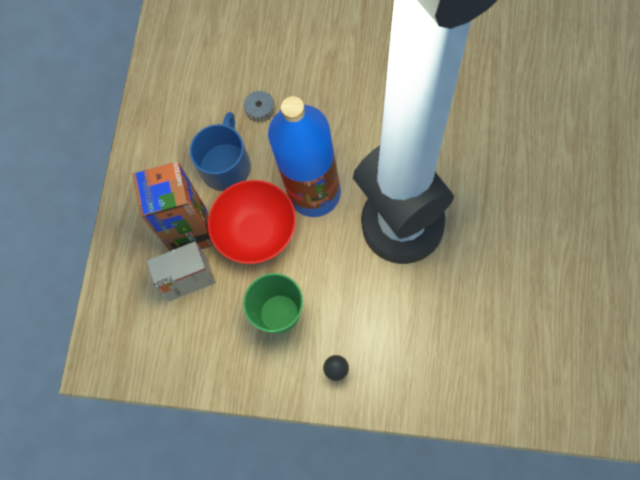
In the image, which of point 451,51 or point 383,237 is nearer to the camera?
point 451,51

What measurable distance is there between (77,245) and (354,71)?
1.152 metres

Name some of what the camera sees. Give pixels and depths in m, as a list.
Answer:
- gear [259, 106]: 1.521 m
- box [172, 206]: 1.262 m

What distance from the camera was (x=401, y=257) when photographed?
138.0cm

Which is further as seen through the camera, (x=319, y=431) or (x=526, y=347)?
(x=319, y=431)

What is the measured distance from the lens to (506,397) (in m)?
1.330

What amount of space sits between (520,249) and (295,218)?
36.1 centimetres

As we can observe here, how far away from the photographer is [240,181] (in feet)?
4.810

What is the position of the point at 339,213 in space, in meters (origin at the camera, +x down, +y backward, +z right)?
(-0.044, -1.447, 0.032)

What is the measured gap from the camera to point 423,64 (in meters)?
0.902

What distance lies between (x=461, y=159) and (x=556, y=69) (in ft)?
0.759

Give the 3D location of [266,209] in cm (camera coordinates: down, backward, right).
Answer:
(-5.0, -145.5, -8.8)

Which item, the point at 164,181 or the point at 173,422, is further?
the point at 173,422

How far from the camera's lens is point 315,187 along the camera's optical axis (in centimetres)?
132.9

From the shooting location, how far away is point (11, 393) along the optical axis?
2264 mm

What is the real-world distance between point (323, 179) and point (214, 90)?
33.9cm

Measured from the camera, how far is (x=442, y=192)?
1.222 meters

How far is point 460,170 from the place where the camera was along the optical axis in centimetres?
145.2
